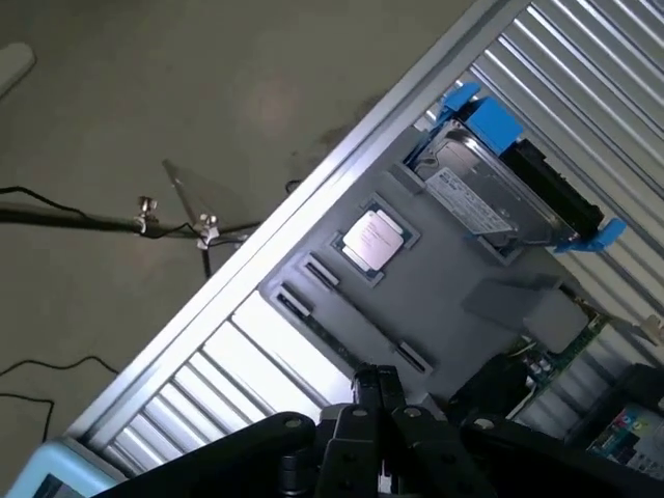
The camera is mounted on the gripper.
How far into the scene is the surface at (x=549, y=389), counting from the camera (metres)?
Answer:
0.369 metres
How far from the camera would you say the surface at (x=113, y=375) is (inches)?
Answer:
47.4 inches
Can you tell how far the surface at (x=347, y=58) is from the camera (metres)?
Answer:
1.210 metres
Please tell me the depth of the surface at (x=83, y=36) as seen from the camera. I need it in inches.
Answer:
47.6 inches
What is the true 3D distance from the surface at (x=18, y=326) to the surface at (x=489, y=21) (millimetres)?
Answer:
1440 millimetres
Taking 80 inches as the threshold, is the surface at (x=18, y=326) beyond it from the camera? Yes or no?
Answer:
no
